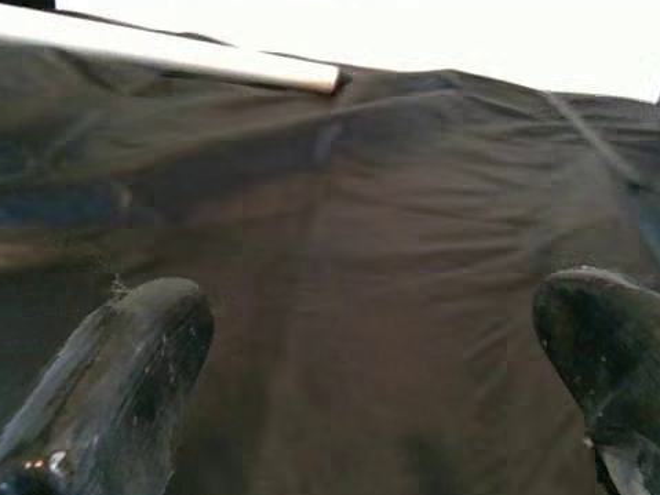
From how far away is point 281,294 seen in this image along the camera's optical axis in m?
0.222

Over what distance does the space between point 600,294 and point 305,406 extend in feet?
0.364

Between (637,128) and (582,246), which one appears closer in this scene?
(582,246)

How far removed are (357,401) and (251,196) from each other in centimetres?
14.9

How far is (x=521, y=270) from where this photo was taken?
25.9 cm

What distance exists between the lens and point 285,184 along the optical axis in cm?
31.1

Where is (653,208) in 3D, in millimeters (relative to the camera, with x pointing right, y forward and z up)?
(203, 347, 24)

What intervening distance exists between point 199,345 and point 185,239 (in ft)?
0.545

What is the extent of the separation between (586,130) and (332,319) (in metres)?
0.357

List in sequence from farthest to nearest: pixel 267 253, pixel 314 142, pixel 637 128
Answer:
pixel 637 128 > pixel 314 142 > pixel 267 253

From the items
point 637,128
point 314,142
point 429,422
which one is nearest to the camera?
point 429,422

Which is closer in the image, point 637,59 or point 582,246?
point 582,246

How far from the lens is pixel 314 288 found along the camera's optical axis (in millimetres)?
228

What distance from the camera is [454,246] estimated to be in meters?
0.272

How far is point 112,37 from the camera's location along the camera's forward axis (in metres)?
0.433

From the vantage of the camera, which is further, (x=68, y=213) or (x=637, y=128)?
(x=637, y=128)

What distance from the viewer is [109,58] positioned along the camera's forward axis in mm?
437

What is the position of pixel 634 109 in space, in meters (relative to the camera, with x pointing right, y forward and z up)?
(0.302, 0.548, 0.137)

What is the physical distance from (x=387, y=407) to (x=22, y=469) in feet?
0.435

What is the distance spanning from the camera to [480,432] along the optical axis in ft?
0.559

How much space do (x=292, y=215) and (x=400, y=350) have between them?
10.7 cm

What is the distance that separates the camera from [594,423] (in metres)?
0.084

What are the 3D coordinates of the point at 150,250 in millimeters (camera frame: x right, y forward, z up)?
(-78, 242, -1)
